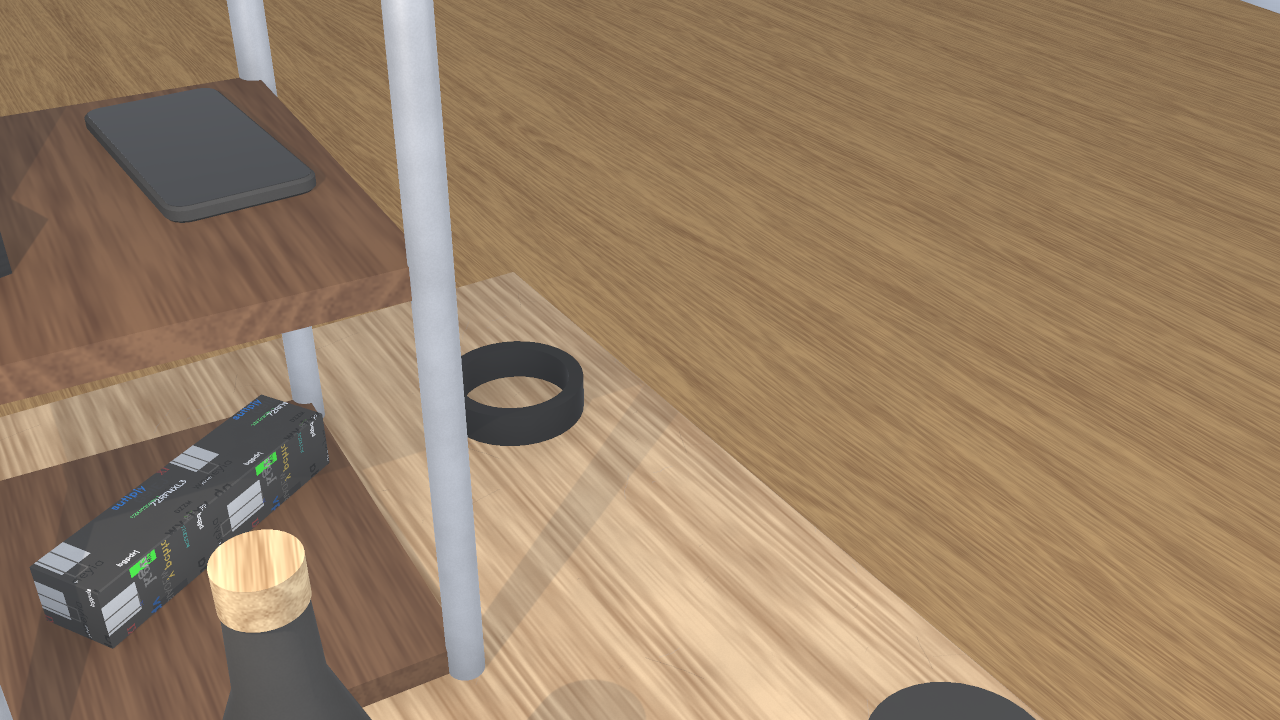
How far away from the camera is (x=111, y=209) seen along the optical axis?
0.589 m

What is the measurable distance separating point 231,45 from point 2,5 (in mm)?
882

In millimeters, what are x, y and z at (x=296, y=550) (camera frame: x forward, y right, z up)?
(406, -110, -61)

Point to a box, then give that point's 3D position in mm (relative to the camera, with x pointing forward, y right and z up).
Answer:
(179,520), at (691, -252, -88)

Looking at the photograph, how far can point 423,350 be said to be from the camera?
0.561 meters

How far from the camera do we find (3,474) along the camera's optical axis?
815 millimetres

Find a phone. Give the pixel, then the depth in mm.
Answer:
(198,154), 624 mm

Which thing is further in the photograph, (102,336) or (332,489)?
(332,489)

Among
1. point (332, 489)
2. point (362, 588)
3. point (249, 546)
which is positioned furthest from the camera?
point (332, 489)

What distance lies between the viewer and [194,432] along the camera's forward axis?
2.718 feet

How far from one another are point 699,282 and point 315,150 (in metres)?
1.795

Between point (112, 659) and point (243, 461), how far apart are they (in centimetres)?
13.3

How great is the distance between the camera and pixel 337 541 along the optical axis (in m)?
0.737

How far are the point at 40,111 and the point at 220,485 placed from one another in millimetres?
228

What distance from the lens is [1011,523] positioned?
1.818m

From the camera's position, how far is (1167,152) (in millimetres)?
2986

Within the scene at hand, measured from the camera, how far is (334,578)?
71.0 centimetres

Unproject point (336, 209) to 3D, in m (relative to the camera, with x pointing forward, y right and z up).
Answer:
(0.591, -0.142, 0.070)

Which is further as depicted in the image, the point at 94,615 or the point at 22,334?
the point at 94,615
